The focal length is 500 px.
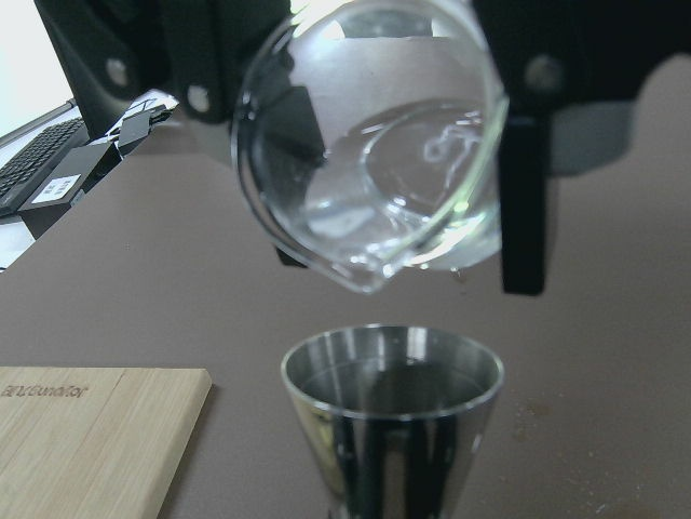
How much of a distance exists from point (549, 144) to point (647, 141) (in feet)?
1.922

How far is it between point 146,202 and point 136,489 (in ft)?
1.355

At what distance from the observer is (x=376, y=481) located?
126 mm

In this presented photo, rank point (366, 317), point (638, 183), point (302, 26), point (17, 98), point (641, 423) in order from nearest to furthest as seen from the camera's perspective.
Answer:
point (302, 26) < point (641, 423) < point (366, 317) < point (638, 183) < point (17, 98)

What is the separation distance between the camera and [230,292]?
45.6 centimetres

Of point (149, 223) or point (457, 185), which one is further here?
point (149, 223)

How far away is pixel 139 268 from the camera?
1.668 ft

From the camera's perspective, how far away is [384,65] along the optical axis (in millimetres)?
102

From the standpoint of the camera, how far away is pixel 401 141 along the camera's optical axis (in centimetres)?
11.0

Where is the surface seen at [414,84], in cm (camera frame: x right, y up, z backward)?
(1.4, 3.6, -10.3)

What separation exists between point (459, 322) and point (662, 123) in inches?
16.12

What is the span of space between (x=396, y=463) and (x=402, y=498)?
0.043 ft

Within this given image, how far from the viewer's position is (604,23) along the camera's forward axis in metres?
0.063

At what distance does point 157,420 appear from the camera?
1.086 feet

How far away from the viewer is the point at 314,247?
116 millimetres

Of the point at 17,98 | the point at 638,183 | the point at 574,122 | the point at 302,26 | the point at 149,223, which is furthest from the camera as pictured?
the point at 17,98

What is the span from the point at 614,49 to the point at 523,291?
2.03 inches

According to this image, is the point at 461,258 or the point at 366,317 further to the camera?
the point at 366,317

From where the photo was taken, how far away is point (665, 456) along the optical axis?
0.914 ft

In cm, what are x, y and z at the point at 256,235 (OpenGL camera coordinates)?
(-9.4, 2.9, -52.8)

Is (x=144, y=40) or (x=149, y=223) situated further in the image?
(x=149, y=223)

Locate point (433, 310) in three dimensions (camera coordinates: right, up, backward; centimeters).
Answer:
(6.9, -3.8, -39.8)

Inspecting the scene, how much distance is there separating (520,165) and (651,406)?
0.292 metres
